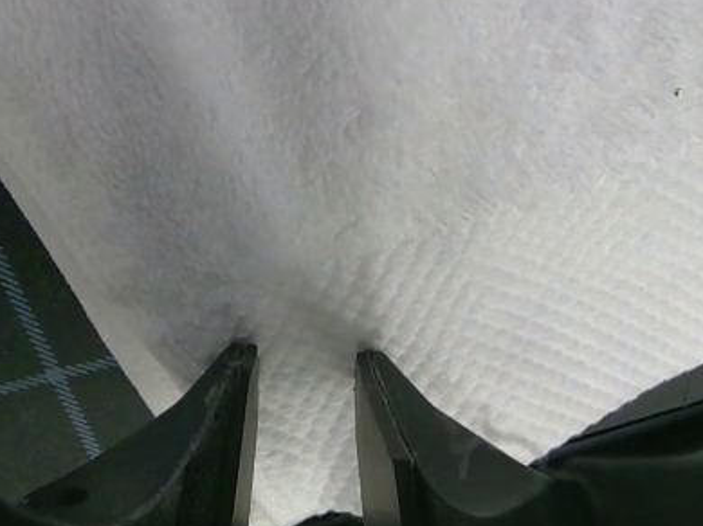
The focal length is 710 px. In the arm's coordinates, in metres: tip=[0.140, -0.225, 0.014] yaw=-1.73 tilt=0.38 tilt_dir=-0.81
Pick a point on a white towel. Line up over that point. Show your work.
White towel: at (527, 119)
Where the gripper would land: (303, 367)
Offset right in the picture ~ 0.039 m
Offset up in the picture ~ 0.054 m
Picture right, in the arm's axes = (cos(yaw), sin(yaw)) = (cos(-1.73), sin(-1.73)) = (-0.159, -0.987)
Picture up, in the arm's axes = (-sin(yaw), cos(yaw)) = (0.987, -0.159)
Move = offset right * picture right + offset up * picture up = 0.039 * (-0.159, -0.987) + 0.054 * (0.987, -0.159) = (0.047, -0.047) m
New position = tip + move = (0.140, -0.225) + (0.047, -0.047) = (0.187, -0.272) m
Distance to move = sqrt(0.047**2 + (-0.047)**2) = 0.066 m
Lined up already (within 0.02 m)? 0.066 >= 0.02, so no
